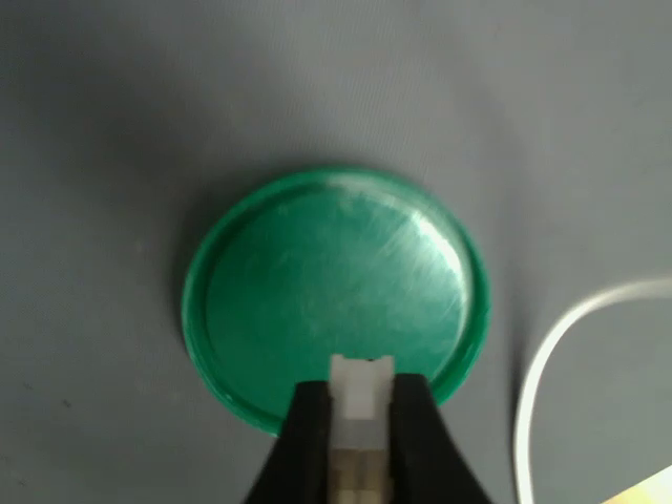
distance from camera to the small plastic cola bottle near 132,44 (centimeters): Not found.
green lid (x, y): 336,285
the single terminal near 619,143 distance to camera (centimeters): Single terminal not visible.
